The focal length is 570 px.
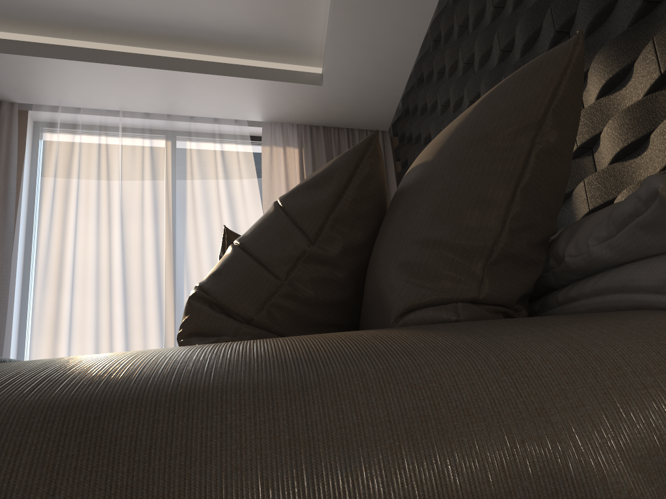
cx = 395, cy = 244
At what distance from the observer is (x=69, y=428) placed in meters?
0.39

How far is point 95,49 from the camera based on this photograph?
3246 mm

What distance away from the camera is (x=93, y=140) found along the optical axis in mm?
3678

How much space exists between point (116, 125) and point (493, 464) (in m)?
4.00

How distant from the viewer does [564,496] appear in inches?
15.5

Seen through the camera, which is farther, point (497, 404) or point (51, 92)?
point (51, 92)

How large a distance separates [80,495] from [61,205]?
363cm

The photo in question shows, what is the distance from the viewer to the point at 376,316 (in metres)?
0.96

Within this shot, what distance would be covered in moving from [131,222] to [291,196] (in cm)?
284

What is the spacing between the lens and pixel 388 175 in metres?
4.32

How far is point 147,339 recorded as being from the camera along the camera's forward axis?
349 cm

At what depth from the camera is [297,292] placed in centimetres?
105

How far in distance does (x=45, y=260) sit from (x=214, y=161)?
3.91 ft

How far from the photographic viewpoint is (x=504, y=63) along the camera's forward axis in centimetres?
229

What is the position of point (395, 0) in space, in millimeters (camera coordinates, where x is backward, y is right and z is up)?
(-2954, -3, 1258)

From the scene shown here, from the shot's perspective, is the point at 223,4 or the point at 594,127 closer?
the point at 594,127

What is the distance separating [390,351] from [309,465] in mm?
137

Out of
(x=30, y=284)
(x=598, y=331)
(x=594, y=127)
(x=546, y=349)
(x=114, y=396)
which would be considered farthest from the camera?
(x=30, y=284)

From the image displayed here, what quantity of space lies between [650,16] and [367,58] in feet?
7.34

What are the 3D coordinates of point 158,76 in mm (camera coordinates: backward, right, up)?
(-3409, -1415, 999)

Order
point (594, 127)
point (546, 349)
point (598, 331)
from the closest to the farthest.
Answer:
point (546, 349)
point (598, 331)
point (594, 127)

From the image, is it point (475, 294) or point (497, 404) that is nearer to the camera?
point (497, 404)

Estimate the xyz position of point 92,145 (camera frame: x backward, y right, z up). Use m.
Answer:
(-3.66, -1.94, 0.63)
